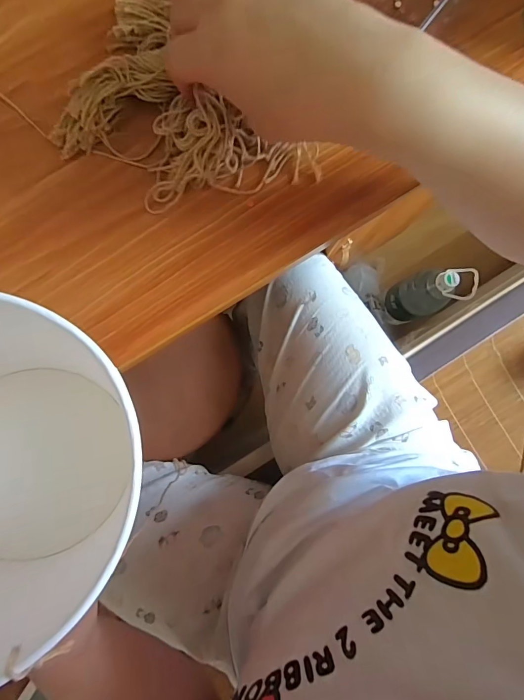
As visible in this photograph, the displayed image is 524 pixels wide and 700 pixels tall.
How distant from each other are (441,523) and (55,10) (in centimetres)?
50.0

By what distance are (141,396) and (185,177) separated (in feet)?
1.136

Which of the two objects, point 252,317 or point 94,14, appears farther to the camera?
point 252,317

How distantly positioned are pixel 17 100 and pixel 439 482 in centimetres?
46.5

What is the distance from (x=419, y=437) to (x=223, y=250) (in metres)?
0.362

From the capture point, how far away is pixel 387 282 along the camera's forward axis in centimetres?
107.8

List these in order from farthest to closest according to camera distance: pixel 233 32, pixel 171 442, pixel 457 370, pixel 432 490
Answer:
pixel 457 370
pixel 171 442
pixel 432 490
pixel 233 32

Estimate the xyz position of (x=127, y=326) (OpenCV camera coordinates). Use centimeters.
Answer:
(-10.6, -1.8, 30.2)

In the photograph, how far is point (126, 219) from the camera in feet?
1.012

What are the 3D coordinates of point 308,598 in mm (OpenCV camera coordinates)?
(38, 203, 313)

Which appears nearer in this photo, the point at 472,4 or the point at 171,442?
the point at 472,4

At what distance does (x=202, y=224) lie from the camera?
0.309 meters

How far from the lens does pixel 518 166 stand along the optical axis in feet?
0.762

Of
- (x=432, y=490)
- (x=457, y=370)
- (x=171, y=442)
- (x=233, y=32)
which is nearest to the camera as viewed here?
(x=233, y=32)

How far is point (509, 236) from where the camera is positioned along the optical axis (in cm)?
27.0

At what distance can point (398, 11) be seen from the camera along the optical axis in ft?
1.042

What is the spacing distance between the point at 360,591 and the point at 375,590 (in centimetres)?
1.2

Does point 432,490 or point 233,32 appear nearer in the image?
point 233,32

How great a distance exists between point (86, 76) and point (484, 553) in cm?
42.7

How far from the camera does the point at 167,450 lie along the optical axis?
1.877 ft

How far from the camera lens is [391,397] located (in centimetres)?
50.1

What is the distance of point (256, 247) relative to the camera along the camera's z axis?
1.025 feet

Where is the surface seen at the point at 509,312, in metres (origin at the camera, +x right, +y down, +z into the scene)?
(0.407, -0.061, 0.632)
